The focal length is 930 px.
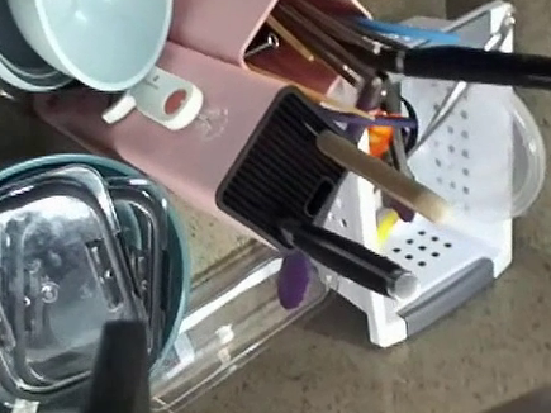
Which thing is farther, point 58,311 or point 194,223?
point 194,223

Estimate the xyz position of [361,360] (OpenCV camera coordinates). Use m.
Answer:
(0.088, 0.158, 0.946)

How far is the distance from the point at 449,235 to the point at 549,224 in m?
0.11

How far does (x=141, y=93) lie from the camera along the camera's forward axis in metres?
0.69

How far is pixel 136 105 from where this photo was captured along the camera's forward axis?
0.69 m

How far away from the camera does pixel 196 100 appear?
2.154 feet

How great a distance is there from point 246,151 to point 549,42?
0.45m

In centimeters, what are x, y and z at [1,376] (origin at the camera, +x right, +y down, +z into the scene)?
(-20.9, 13.0, 69.5)

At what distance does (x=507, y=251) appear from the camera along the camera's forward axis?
3.412 ft

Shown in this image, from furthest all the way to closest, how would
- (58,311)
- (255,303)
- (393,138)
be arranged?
(255,303) → (393,138) → (58,311)

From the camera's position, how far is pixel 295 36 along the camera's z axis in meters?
0.69

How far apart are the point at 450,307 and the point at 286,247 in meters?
0.39

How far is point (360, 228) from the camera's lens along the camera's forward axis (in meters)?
0.89

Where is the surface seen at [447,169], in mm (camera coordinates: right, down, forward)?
(183, -39, 1007)

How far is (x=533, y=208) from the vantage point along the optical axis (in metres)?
1.05

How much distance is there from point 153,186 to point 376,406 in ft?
1.08

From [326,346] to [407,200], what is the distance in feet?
1.37

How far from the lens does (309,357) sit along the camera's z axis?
3.143 ft

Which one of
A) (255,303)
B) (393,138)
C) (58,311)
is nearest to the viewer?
(58,311)

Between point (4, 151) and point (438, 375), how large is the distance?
1.531 ft

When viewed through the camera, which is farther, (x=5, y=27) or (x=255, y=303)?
(x=255, y=303)

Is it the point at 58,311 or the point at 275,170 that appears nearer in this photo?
the point at 275,170

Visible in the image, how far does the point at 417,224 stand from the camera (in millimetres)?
1088
